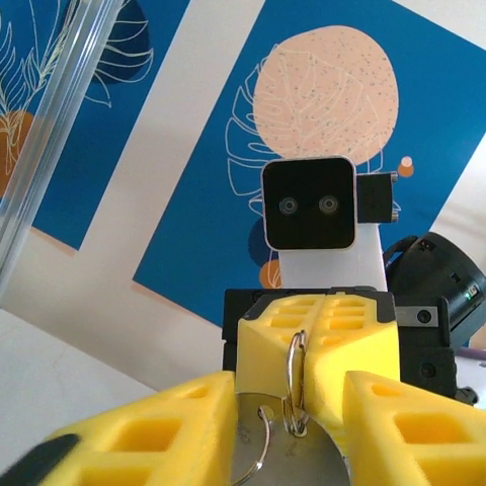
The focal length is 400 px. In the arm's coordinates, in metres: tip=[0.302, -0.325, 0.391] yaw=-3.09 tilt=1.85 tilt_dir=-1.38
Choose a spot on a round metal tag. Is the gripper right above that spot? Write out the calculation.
Round metal tag: pixel (269, 456)
Going straight down, the gripper lands at: (289, 390)
Gap right in the image ≈ 0.005 m (measured parallel to the ground, though from here the point appears left of the landing spot)
Gap up in the image ≈ 0.009 m (measured parallel to the ground, though from here the point appears below the landing spot)
Image right, in the arm's axes = (cos(yaw), sin(yaw)) = (cos(-3.09), sin(-3.09)) = (-0.999, -0.052)
Image up, in the arm's axes = (-sin(yaw), cos(yaw)) = (0.052, -0.999)
Move = gap right · image right + gap up · image up = 0.005 · (-0.999, -0.052) + 0.009 · (0.052, -0.999) = (-0.005, -0.009) m
Target = tip + move = (0.302, -0.325) + (-0.005, -0.009) = (0.297, -0.334) m
Distance to move = √((-0.005)² + (-0.009)²) = 0.010 m
Lined up (within 0.02 m)? 0.010 < 0.02, so yes
